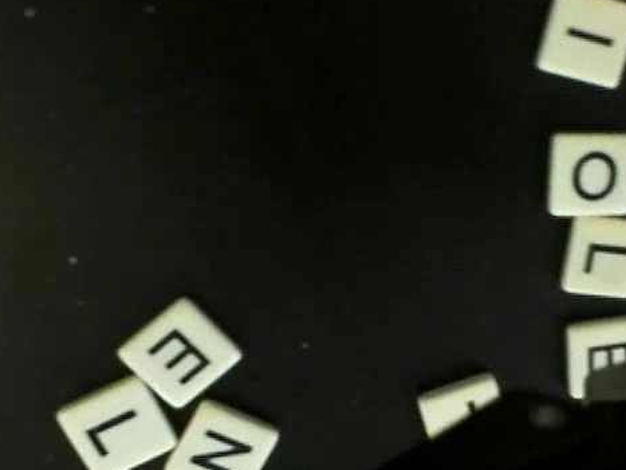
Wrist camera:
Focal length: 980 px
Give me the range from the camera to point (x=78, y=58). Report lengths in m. 0.211
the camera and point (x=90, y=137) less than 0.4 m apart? yes
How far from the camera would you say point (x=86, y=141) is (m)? 0.215
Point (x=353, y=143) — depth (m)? 0.218
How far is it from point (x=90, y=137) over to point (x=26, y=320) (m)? 0.042
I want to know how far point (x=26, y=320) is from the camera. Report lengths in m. 0.226
